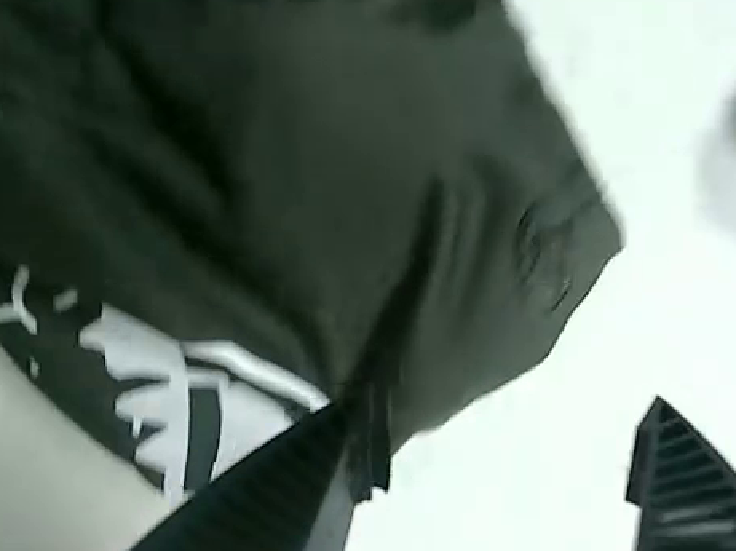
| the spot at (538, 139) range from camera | 0.232 m |
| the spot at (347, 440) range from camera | 0.117 m |
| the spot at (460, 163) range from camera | 0.224 m |
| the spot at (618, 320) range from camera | 0.241 m |
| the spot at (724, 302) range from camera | 0.243 m |
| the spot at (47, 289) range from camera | 0.214 m |
